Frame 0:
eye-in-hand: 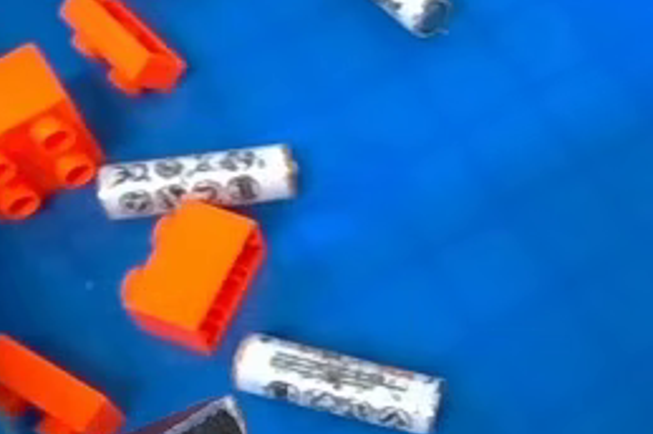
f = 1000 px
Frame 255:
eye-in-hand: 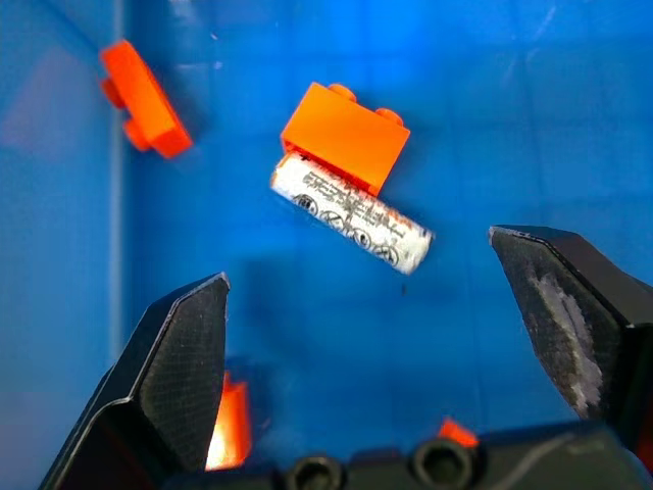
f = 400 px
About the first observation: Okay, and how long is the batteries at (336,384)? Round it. roughly 5 cm
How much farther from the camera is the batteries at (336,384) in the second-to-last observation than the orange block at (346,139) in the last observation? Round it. 10 cm
